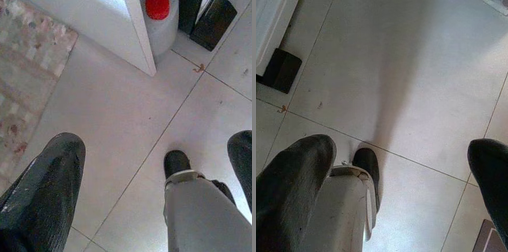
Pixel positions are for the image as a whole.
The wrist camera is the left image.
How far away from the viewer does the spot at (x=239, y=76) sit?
591 millimeters
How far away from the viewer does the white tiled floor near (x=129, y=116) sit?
651 millimeters
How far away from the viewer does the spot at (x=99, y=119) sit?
670 millimeters
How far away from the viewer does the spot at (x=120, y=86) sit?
652 millimeters
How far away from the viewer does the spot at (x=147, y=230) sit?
656 millimeters
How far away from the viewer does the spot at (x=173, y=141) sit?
631 millimeters
